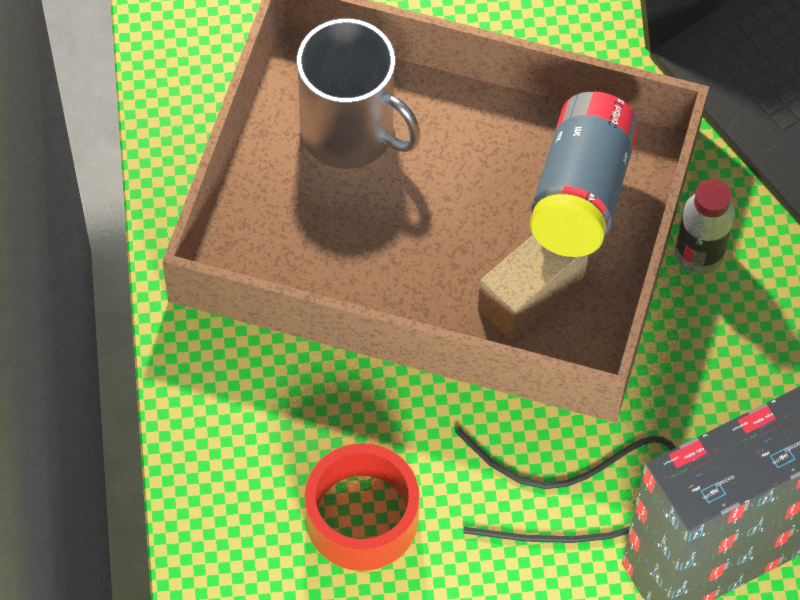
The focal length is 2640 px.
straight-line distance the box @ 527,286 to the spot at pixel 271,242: 24 cm
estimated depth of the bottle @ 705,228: 223 cm
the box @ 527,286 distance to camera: 222 cm
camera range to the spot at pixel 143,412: 223 cm
